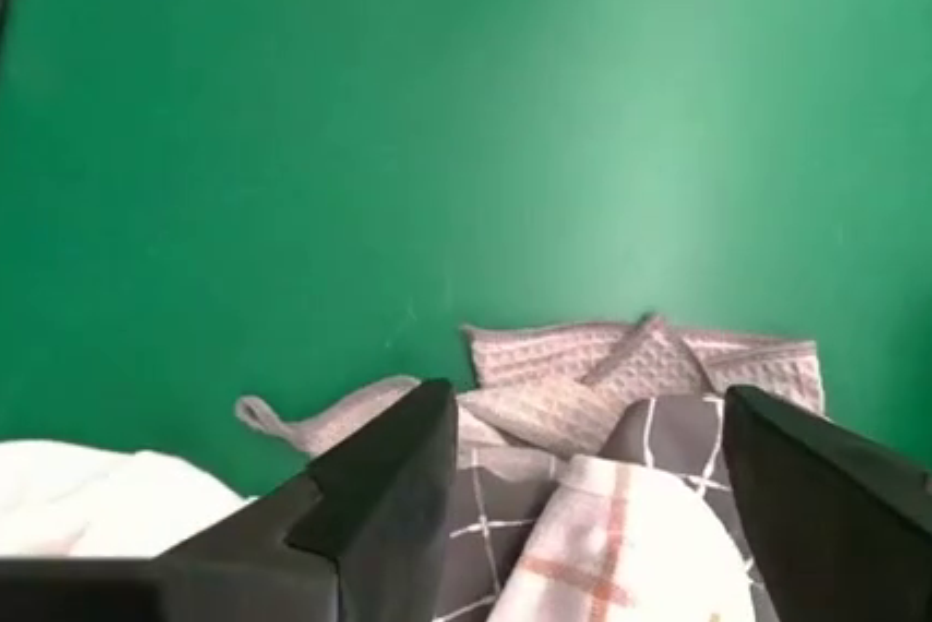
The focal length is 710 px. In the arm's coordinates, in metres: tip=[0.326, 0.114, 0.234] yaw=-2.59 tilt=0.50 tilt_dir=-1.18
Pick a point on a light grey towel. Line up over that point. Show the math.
Light grey towel: at (640, 365)
Spot straight below the gripper: (508, 388)
Error right in the image ~ 0.066 m
Error up in the image ~ 0.011 m
Image right, in the arm's axes = (cos(yaw), sin(yaw)) = (cos(-2.59), sin(-2.59)) = (-0.852, -0.524)
Image up, in the arm's axes = (-sin(yaw), cos(yaw)) = (0.524, -0.852)
Move = error right * image right + error up * image up = 0.066 * (-0.852, -0.524) + 0.011 * (0.524, -0.852) = (-0.050, -0.044) m
New position = tip + move = (0.326, 0.114) + (-0.050, -0.044) = (0.276, 0.070) m
Length of the move = sqrt((-0.050)**2 + (-0.044)**2) = 0.067 m
Lined up before moving (within 0.02 m)? 0.067 >= 0.02, so no
